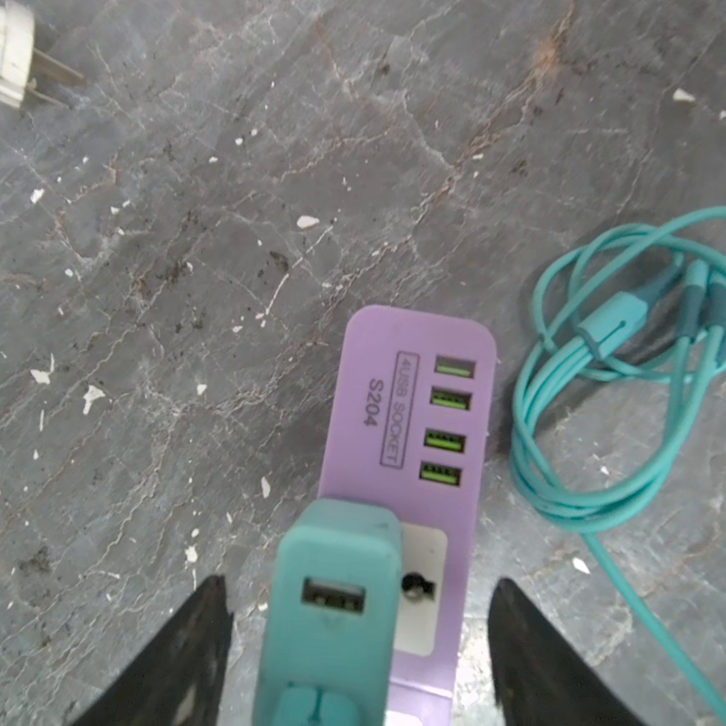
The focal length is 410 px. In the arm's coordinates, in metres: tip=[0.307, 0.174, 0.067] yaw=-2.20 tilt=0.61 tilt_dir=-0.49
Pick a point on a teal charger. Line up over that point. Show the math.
Teal charger: pixel (327, 648)
Spot straight below the gripper: (356, 594)
Offset right in the image ≈ -0.003 m
Offset up in the image ≈ -0.001 m
Image right, in the arm's axes = (cos(yaw), sin(yaw)) = (cos(-2.20), sin(-2.20)) = (-0.589, -0.808)
Image up, in the arm's axes = (-sin(yaw), cos(yaw)) = (0.808, -0.589)
Move = offset right × image right + offset up × image up = -0.003 × (-0.589, -0.808) + (-0.001) × (0.808, -0.589) = (0.001, 0.003) m
Target = tip + move = (0.307, 0.174) + (0.001, 0.003) = (0.308, 0.177) m
Length of the move = √(0.001² + 0.003²) = 0.003 m
Lined up before moving (within 0.02 m)? 0.003 < 0.02, so yes
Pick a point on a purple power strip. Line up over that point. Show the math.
Purple power strip: pixel (383, 417)
Spot straight below the gripper: (356, 594)
Offset right in the image ≈ 0.007 m
Offset up in the image ≈ 0.038 m
Image right, in the arm's axes = (cos(yaw), sin(yaw)) = (cos(-2.20), sin(-2.20)) = (-0.589, -0.808)
Image up, in the arm's axes = (-sin(yaw), cos(yaw)) = (0.808, -0.589)
Move = offset right × image right + offset up × image up = 0.007 × (-0.589, -0.808) + 0.038 × (0.808, -0.589) = (0.027, -0.028) m
Target = tip + move = (0.307, 0.174) + (0.027, -0.028) = (0.334, 0.146) m
Length of the move = √(0.027² + (-0.028)²) = 0.039 m
Lined up before moving (within 0.02 m)? 0.039 ≥ 0.02, so no
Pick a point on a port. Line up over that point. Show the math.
Port: pixel (432, 470)
Spot straight below the gripper: (356, 594)
Offset right in the image ≈ 0.018 m
Offset up in the image ≈ 0.026 m
Image right, in the arm's axes = (cos(yaw), sin(yaw)) = (cos(-2.20), sin(-2.20)) = (-0.589, -0.808)
Image up, in the arm's axes = (-sin(yaw), cos(yaw)) = (0.808, -0.589)
Move = offset right × image right + offset up × image up = 0.018 × (-0.589, -0.808) + 0.026 × (0.808, -0.589) = (0.010, -0.030) m
Target = tip + move = (0.307, 0.174) + (0.010, -0.030) = (0.317, 0.144) m
Length of the move = √(0.010² + (-0.030)²) = 0.032 m
Lined up before moving (within 0.02 m)? 0.032 ≥ 0.02, so no
